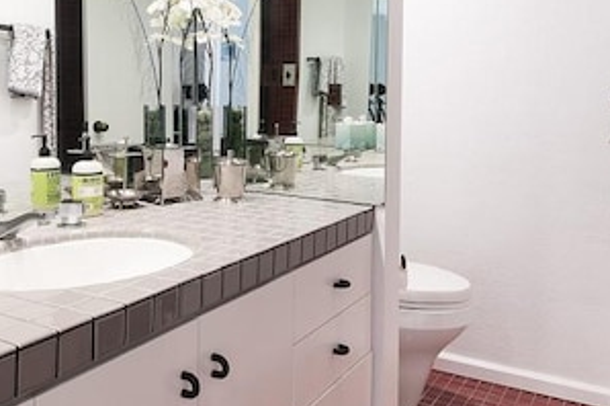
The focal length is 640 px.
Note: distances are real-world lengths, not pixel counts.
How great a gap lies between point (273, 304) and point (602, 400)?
1.78m

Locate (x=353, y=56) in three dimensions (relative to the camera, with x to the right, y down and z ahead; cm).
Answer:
(16, -50, 212)

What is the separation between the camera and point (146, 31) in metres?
1.87

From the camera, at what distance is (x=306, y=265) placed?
5.09ft

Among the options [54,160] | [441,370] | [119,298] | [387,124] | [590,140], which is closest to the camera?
[119,298]

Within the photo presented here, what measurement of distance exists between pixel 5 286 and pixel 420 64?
1.94m

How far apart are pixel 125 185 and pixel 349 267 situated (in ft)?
2.21

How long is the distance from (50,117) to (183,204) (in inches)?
17.8

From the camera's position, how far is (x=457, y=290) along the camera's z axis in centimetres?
226

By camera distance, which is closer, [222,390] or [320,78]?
[222,390]

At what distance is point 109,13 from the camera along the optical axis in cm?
173

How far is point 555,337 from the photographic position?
2664mm

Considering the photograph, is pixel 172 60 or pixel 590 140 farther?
pixel 590 140

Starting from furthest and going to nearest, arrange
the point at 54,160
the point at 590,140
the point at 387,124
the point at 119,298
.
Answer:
the point at 590,140 → the point at 387,124 → the point at 54,160 → the point at 119,298

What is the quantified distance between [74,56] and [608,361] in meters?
2.23

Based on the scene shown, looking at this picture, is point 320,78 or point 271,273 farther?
point 320,78

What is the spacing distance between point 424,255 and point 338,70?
3.49 feet

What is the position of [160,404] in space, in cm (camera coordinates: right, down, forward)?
(-24, 32, 110)

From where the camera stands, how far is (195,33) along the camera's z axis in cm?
201

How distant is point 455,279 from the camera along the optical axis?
238 cm

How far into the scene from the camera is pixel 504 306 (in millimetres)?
2748

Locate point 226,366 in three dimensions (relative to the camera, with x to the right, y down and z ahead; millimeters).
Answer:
(-146, 292, 1238)

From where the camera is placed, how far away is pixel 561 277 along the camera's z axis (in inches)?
103
